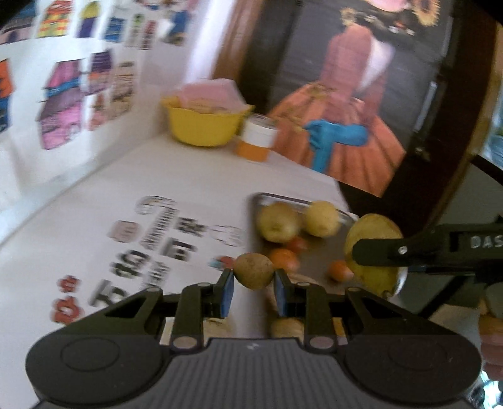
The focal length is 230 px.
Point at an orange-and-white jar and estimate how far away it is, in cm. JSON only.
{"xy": [256, 138], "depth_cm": 50.7}
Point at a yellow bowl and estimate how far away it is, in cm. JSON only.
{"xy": [201, 126], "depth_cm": 46.3}
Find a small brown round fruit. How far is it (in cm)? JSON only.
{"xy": [254, 267], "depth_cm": 14.8}
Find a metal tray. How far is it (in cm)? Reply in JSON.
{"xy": [317, 244], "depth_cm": 34.7}
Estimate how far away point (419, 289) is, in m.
0.682
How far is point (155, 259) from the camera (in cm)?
23.5
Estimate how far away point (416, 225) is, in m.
0.799
